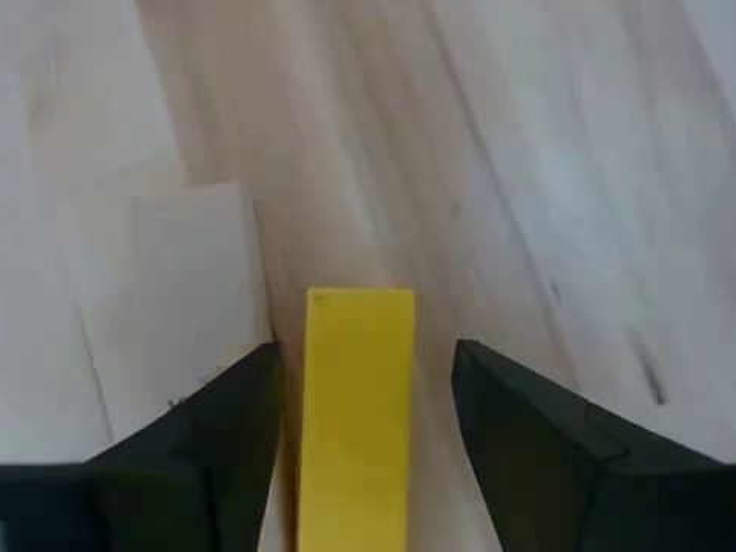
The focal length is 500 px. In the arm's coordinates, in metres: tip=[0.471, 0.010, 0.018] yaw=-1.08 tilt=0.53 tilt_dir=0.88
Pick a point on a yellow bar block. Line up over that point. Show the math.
Yellow bar block: pixel (359, 414)
Where the gripper would land: (368, 362)
Offset right in the image ≈ -0.002 m
Offset up in the image ≈ -0.012 m
Image right, in the arm's axes = (cos(yaw), sin(yaw)) = (cos(-1.08), sin(-1.08)) = (0.471, -0.882)
Image up, in the arm's axes = (-sin(yaw), cos(yaw)) = (0.882, 0.471)
Move = offset right · image right + offset up · image up = -0.002 · (0.471, -0.882) + (-0.012) · (0.882, 0.471) = (-0.012, -0.004) m
Target = tip + move = (0.471, 0.010) + (-0.012, -0.004) = (0.459, 0.006) m
Length of the move = √((-0.012)² + (-0.004)²) = 0.013 m
Lined up before the move (within 0.02 m)? 0.013 < 0.02, so yes
